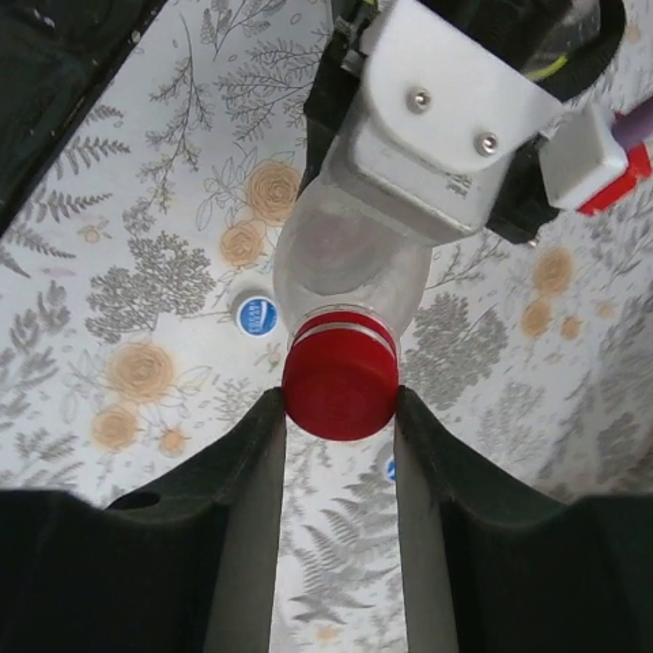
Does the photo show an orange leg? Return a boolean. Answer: False
Where in the image can you see the red cap? (Use 'absent' if it's out of view.) Answer: column 342, row 385
Give the pixel coordinates of a blue-white cap. (Use 'absent' if it's out of view.) Answer: column 259, row 314
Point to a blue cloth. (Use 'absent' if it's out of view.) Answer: absent
